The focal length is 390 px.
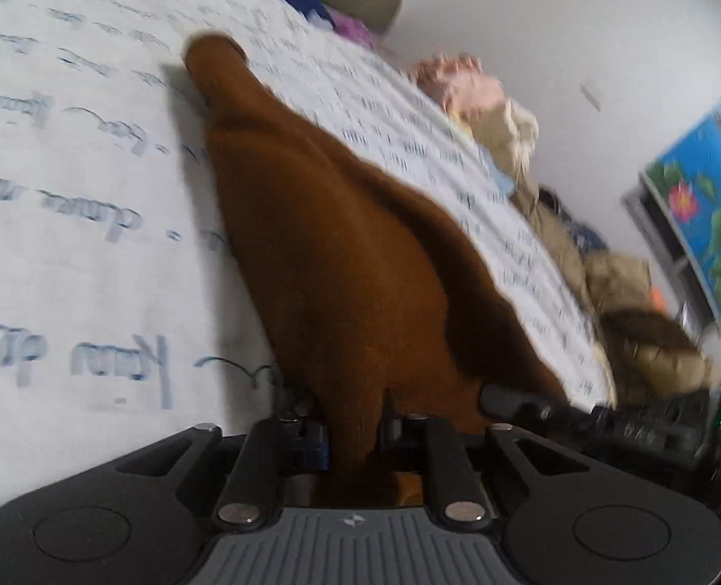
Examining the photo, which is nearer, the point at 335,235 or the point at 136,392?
the point at 136,392

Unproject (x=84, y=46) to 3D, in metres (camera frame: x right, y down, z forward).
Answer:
(-0.186, -0.171, 0.171)

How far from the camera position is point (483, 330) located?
7.67 inches

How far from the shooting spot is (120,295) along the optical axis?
12.3 cm

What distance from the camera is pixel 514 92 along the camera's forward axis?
1.890 metres

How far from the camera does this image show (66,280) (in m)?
0.109

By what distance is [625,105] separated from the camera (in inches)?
64.11

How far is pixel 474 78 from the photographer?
104.3 centimetres

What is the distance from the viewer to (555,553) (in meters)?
0.045

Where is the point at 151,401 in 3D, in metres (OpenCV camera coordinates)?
(-0.069, 0.036, 0.110)

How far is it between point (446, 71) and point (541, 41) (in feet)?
4.111

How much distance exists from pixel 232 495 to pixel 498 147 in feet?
3.406

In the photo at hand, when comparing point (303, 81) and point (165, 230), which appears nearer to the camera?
point (165, 230)

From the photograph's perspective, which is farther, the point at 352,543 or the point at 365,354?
the point at 365,354

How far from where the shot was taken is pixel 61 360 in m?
0.094

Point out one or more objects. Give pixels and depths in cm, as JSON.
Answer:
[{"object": "white printed bed sheet", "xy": [64, 253], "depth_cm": 11.3}, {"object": "brown garment", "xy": [337, 253], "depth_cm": 13.7}]

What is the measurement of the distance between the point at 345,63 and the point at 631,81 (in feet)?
6.791

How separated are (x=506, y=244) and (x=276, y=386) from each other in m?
0.395
